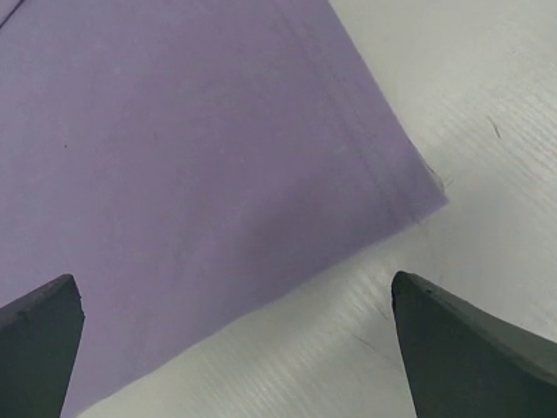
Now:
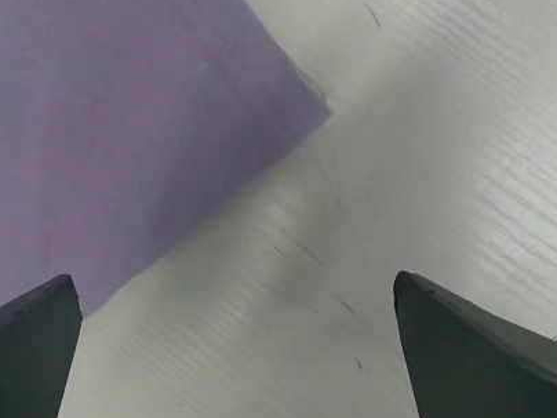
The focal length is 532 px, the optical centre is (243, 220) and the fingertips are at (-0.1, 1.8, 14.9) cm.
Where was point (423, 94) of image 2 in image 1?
[531, 198]
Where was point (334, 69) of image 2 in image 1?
[455, 166]
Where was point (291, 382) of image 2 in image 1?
out of view
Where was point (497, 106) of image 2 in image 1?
out of view
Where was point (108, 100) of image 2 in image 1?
[259, 162]
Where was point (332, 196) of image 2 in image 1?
[437, 271]
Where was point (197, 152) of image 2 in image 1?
[326, 216]
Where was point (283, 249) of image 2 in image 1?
[384, 311]
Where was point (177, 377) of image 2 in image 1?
[267, 411]
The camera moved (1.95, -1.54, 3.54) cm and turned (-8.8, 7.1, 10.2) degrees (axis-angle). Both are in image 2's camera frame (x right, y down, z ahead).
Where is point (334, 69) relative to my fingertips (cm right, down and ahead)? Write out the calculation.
Match in image 1: (455, 166)
Lens distortion: small
Without the rotation = (455, 166) rotated by (8.8, -7.1, -10.2) degrees = (368, 55)
Parallax in x = 368 - 334 = 34 px
Pixels from centre = 368 - 243 = 125 px
Depth = (focal length · move right - pixels from centre · move ahead) / parallax = (532 · 1.95 - 125 · 3.54) / 34 = (1037.4 - 442.5) / 34 = 594.9 / 34 = 17.5 cm
Right of the camera = (x - centre x) · depth / focal length = (334 - 243) · 17.5 / 532 = 3.0 cm
Down from the camera = (y - centre y) · depth / focal length = (69 - 220) · 17.5 / 532 = -5.0 cm
From the fingertips = (right, down, depth) - fingertips = (3.0, -5.0, 17.5) - (-0.1, 1.8, 14.9) = (3.1, -6.8, 2.6) cm
Between the fingers? no
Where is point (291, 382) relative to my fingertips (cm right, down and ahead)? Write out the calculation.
Match in image 1: out of view, so can't triangulate
Estimated depth ≈ 20.5 cm
Right of the camera = (x - centre x) · depth / focal length = (291 - 243) · 20.5 / 532 = 1.8 cm
Down from the camera = (y - centre y) · depth / focal length = (382 - 220) · 20.5 / 532 = 6.2 cm
From the fingertips = (right, down, depth) - fingertips = (1.8, 6.2, 20.5) - (-0.1, 1.8, 14.9) = (1.9, 4.4, 5.6) cm
Between the fingers? no
